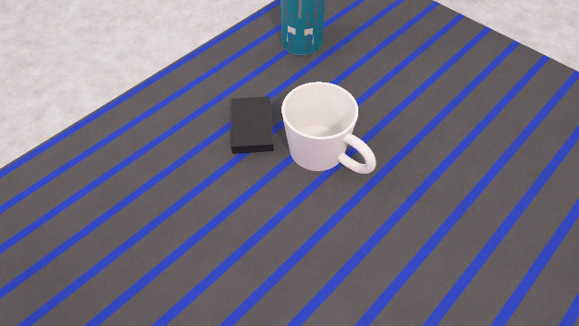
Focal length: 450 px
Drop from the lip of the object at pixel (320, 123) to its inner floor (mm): 58
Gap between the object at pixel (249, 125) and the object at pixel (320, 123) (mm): 16
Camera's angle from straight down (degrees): 36
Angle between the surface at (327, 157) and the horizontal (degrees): 83
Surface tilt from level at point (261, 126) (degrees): 0
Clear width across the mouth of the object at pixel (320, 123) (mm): 69
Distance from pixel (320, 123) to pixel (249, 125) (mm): 79
